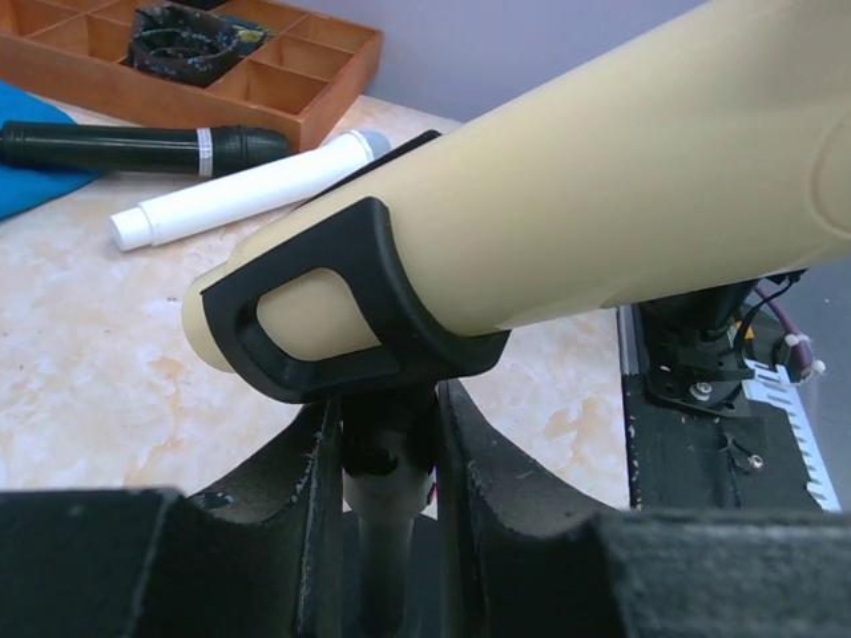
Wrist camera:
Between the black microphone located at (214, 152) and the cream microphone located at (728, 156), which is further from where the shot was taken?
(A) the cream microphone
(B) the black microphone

B

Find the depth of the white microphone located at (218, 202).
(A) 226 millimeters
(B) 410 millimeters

B

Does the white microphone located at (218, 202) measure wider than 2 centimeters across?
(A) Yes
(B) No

A

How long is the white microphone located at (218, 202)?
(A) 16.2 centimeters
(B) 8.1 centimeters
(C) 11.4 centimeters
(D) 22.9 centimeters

D

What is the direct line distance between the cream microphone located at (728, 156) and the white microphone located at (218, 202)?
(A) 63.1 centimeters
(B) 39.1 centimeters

B

